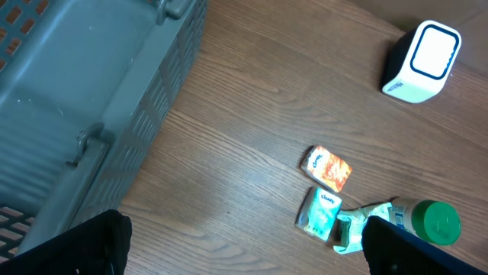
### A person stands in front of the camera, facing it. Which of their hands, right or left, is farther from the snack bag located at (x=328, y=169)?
Right.

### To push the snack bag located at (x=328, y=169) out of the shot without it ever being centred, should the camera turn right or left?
Left.

